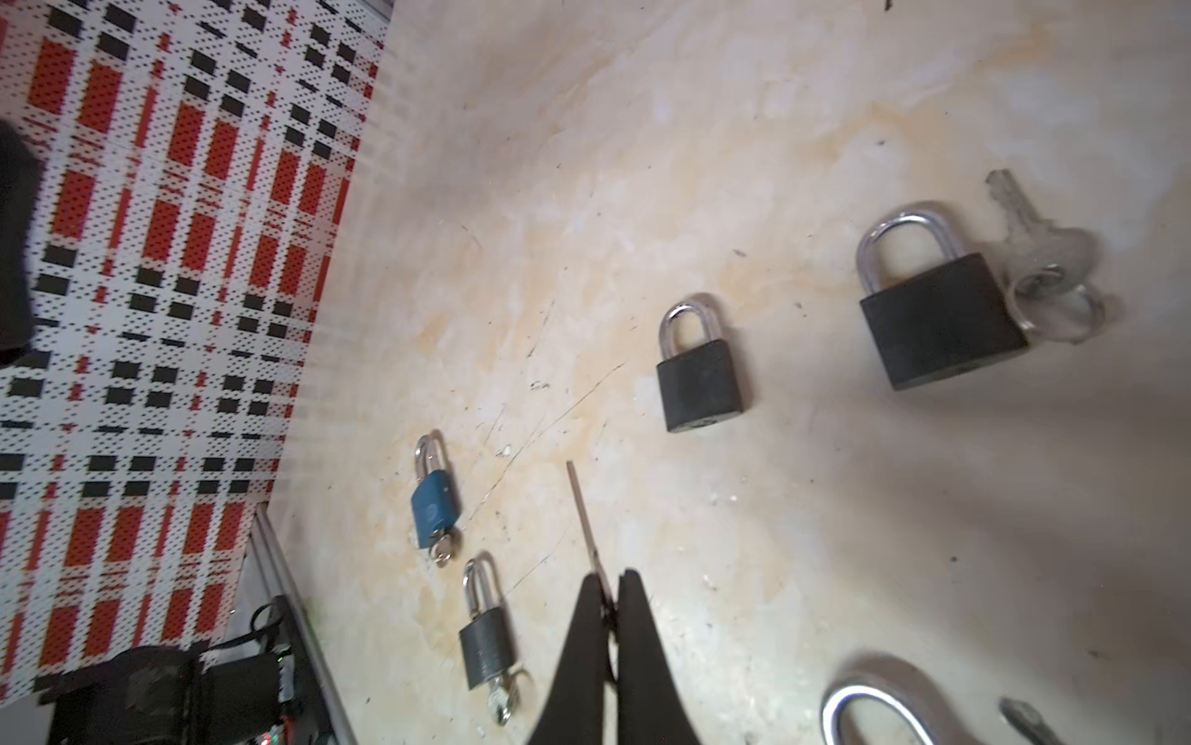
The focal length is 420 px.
Question: If the black padlock located at (x=702, y=380) and the loose key located at (x=1048, y=259) traded places, would the loose key located at (x=1048, y=259) then be on the left or right of the black padlock located at (x=702, y=380) in the photo?
Answer: left

Question: If the rule is 'grab the keyed blue padlock located at (x=434, y=506) unless it is farther from the camera than the loose key located at (x=1048, y=259)', should the keyed blue padlock located at (x=434, y=506) be grabbed?
Answer: no

Question: Drawing a vertical divider line midway between the loose key located at (x=1048, y=259) and the black padlock located at (x=702, y=380), which side of it is the black padlock located at (x=702, y=380) on, left or right?
Answer: left

